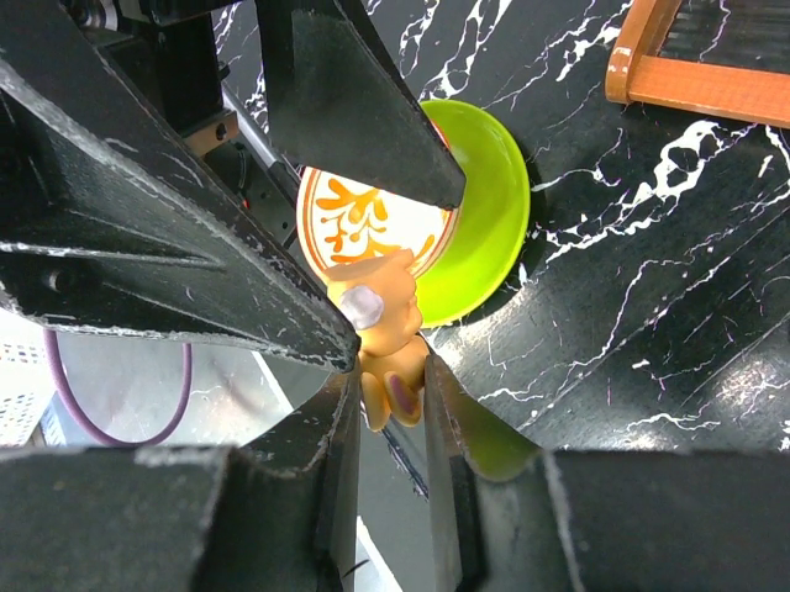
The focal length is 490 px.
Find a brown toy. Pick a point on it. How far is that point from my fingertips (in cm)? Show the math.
Where the fingertips would meet: at (394, 364), depth: about 14.9 cm
Brown toy: at (374, 290), depth: about 13.1 cm
Ahead = object depth - fingertip depth = 13.1 - 14.9 = -1.8 cm
Right of the fingertips: about -0.5 cm
Down from the fingertips: about -2.2 cm
Total distance = sqrt(ahead^2 + right^2 + down^2) = sqrt((-1.8)^2 + (-0.5)^2 + (-2.2)^2) = 2.9 cm
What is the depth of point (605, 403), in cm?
26.5
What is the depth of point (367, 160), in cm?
16.6
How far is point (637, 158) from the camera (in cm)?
26.4
